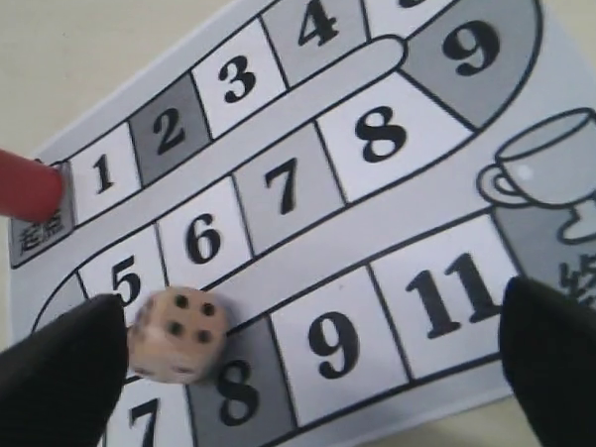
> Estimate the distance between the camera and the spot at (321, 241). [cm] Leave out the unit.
19.7
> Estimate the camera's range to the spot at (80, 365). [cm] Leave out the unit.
9.7
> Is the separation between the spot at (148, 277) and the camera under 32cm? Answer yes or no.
yes
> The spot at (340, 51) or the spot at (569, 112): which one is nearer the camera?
spot at (569, 112)
